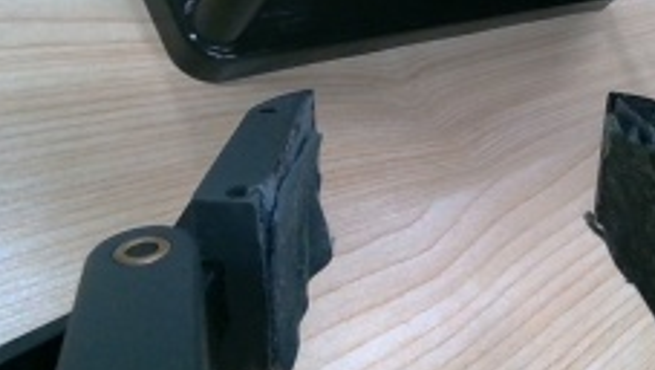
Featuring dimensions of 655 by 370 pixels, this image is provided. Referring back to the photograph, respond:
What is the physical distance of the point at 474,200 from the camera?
0.747 feet

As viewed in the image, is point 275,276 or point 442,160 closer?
point 275,276

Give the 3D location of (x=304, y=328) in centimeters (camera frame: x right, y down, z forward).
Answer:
(-0.6, 3.9, 17.7)

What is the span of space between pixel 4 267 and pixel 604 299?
20.4cm

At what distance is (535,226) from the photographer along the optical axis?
0.781ft

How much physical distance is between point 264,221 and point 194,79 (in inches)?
4.88

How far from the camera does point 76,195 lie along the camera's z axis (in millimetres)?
163

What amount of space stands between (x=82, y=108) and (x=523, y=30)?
20.3 centimetres

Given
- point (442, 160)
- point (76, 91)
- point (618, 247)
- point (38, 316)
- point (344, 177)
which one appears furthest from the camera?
point (442, 160)

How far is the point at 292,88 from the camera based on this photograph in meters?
0.21

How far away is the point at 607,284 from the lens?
24.5 cm

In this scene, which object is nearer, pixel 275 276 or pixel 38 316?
pixel 275 276

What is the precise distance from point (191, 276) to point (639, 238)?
65mm

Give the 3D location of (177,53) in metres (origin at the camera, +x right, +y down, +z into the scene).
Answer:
(-0.044, -0.039, 0.188)

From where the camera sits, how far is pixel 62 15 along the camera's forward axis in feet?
0.59

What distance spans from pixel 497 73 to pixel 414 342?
129 millimetres

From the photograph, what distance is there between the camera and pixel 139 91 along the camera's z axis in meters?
0.18

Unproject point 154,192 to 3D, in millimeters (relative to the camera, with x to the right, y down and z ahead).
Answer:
(-45, 2, 173)

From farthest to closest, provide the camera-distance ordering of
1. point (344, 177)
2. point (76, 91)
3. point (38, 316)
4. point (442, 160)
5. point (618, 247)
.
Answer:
point (442, 160) → point (344, 177) → point (76, 91) → point (38, 316) → point (618, 247)

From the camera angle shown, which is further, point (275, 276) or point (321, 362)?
point (321, 362)

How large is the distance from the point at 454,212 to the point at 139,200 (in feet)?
0.35

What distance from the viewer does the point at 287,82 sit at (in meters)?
0.21

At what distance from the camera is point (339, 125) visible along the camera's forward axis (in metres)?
0.21
